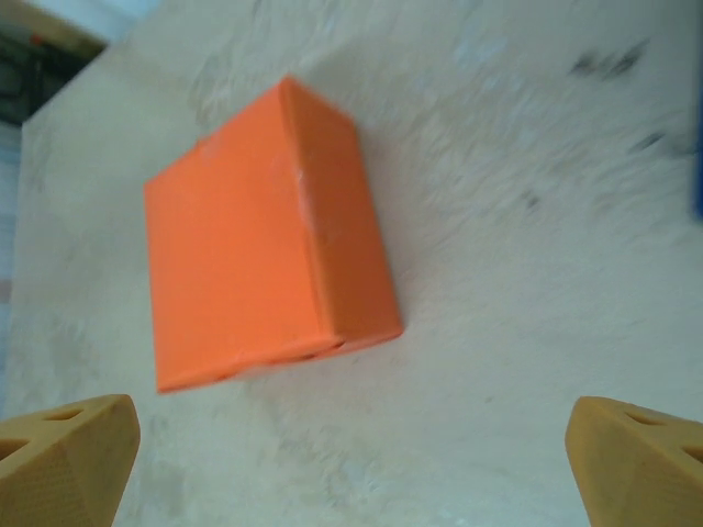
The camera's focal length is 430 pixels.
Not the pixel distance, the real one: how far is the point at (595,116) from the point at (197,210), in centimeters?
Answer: 22.8cm.
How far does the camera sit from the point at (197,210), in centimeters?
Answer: 27.1cm.
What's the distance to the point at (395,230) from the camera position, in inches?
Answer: 10.7in.
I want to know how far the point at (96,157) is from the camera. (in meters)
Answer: 0.532m.
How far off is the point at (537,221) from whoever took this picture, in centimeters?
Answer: 22.2cm.
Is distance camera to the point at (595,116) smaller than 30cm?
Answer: Yes.
